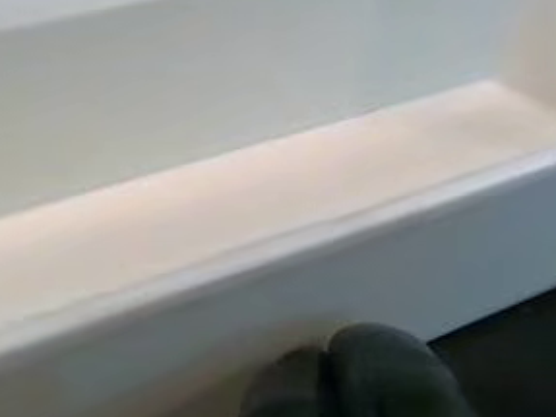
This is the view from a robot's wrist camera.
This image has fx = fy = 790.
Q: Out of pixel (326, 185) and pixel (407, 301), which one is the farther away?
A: pixel (326, 185)
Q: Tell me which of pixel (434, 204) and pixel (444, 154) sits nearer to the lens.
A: pixel (434, 204)
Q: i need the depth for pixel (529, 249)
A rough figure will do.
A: 0.11m
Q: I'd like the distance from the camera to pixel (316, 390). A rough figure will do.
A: 0.08m
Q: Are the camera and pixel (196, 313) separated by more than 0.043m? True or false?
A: true
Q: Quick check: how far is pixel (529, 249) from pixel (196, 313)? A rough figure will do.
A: 0.05m
